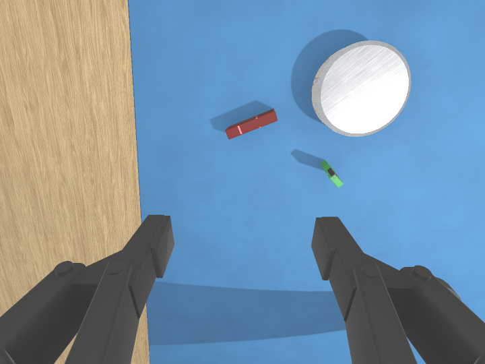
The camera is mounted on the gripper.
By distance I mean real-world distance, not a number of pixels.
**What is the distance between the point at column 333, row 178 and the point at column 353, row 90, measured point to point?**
8.3 cm

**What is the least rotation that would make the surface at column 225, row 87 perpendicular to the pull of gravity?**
0°

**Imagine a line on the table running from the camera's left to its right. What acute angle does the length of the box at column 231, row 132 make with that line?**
22°

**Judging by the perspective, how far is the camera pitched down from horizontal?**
68°

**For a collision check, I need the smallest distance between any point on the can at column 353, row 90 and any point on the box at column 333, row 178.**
3.6 cm

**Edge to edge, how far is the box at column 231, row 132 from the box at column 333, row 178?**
7.4 cm

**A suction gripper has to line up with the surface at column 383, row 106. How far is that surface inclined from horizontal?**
0°

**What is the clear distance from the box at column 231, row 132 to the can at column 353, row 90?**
4.0 cm

